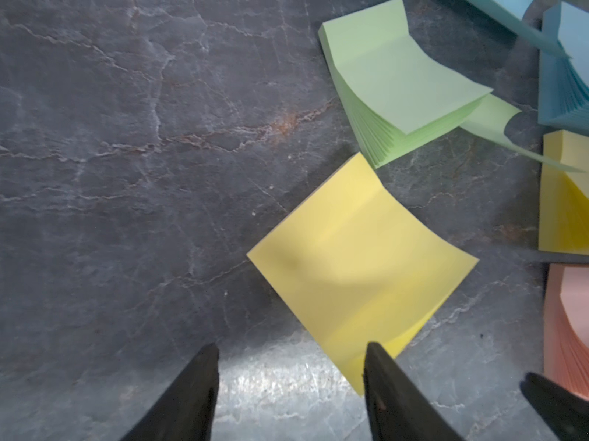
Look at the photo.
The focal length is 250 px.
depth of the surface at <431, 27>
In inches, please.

Its depth is about 6.2 inches.

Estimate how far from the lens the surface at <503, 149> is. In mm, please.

Approximately 170 millimetres.

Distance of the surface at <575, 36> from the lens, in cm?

About 16.9 centimetres from the camera.

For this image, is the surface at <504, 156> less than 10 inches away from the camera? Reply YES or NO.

YES.

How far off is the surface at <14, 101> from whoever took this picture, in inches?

3.9 inches or so.

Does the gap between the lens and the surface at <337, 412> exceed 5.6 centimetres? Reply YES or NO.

YES.

